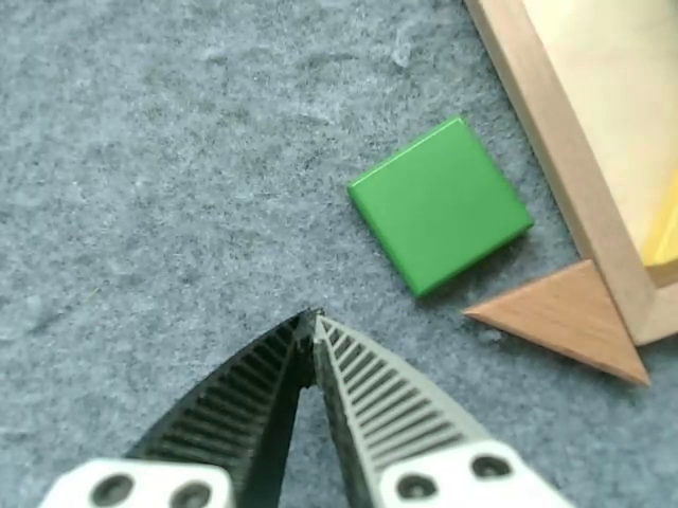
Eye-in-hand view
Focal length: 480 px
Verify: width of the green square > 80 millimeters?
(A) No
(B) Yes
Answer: (A) No
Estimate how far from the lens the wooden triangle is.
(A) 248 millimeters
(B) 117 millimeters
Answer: (B) 117 millimeters
